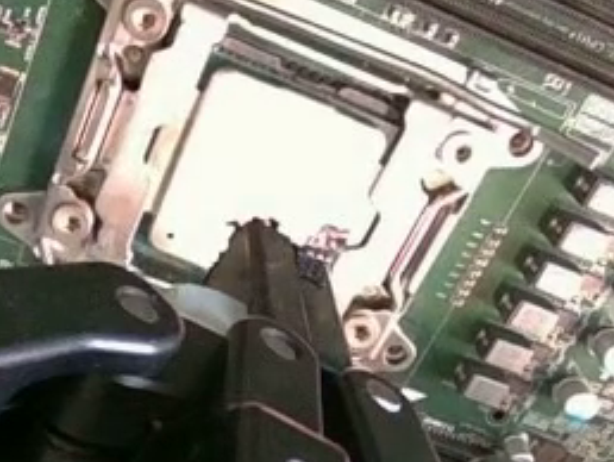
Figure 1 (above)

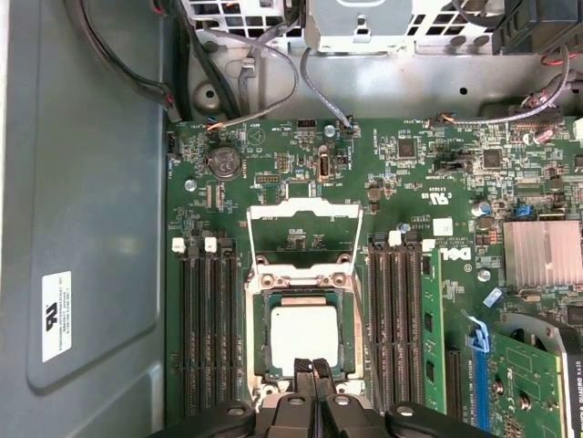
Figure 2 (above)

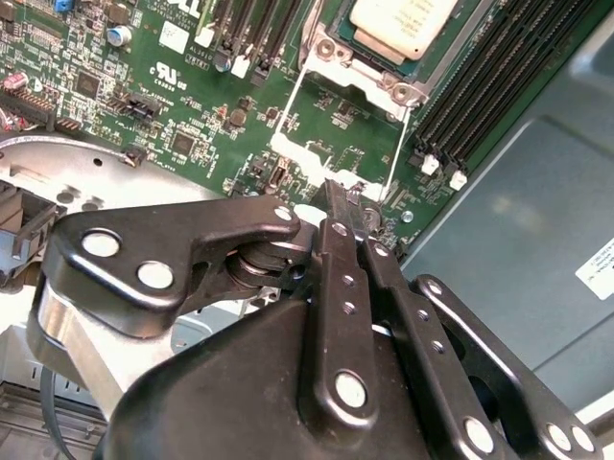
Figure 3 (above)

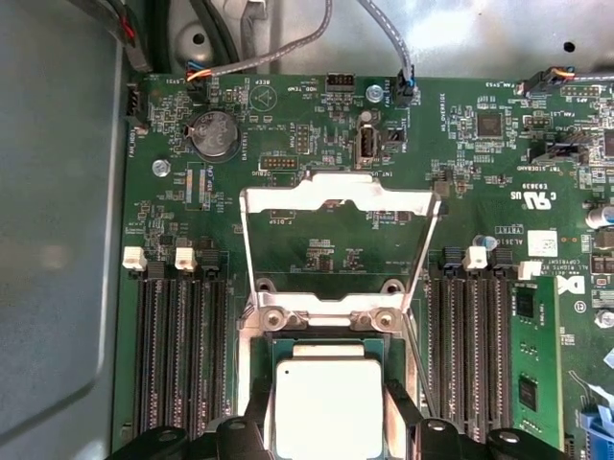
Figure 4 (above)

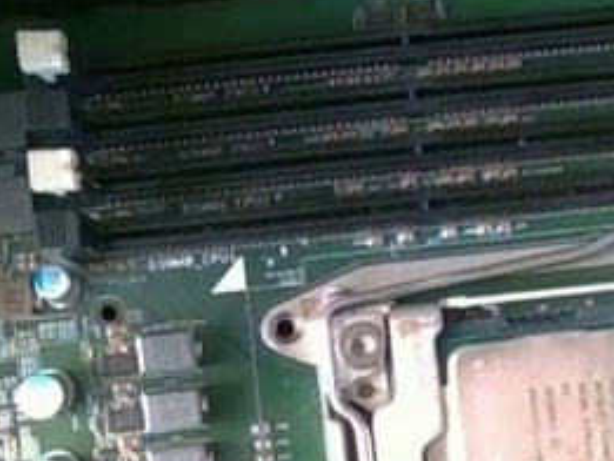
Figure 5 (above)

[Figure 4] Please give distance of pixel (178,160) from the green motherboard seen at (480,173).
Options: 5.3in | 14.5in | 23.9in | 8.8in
5.3in
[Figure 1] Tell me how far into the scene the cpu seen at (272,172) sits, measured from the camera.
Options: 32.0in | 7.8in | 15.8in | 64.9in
7.8in
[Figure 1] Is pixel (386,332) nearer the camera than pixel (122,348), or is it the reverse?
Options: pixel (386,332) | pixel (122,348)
pixel (122,348)
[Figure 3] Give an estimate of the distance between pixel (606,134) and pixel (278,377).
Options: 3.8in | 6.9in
6.9in
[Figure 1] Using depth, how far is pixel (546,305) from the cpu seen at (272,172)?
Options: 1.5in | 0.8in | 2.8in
2.8in
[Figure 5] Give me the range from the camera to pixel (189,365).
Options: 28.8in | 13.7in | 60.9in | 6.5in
6.5in
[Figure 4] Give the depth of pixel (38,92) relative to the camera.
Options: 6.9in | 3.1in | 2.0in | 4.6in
4.6in
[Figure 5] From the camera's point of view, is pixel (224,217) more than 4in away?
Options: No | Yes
Yes
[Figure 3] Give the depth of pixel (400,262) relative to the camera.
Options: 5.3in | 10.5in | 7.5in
10.5in
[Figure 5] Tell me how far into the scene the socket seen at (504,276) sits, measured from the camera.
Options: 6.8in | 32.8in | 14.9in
6.8in
